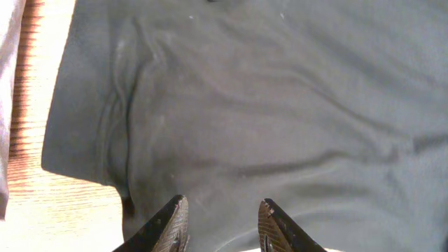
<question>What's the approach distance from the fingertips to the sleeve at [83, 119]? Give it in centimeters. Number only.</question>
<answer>14.7</answer>
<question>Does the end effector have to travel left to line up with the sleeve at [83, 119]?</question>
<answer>Yes</answer>
